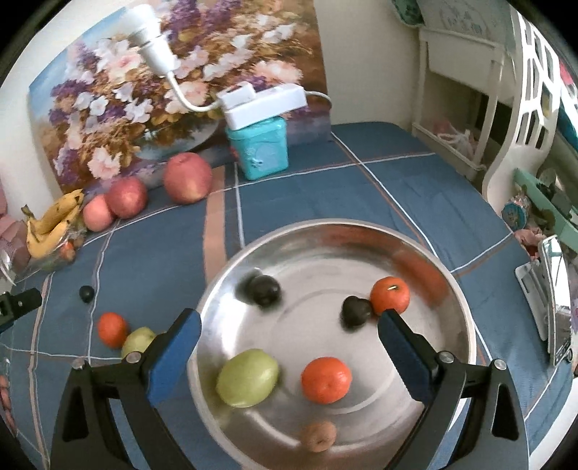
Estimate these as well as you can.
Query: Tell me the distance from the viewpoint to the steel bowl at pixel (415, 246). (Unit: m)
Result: 0.183 meters.
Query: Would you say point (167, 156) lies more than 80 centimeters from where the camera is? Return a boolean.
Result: False
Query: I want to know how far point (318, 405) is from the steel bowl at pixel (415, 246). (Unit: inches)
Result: 6.4 inches.
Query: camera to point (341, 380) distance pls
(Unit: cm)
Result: 12.9 centimeters.
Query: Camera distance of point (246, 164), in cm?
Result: 30.4 centimeters.
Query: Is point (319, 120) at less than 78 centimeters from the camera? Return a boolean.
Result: True
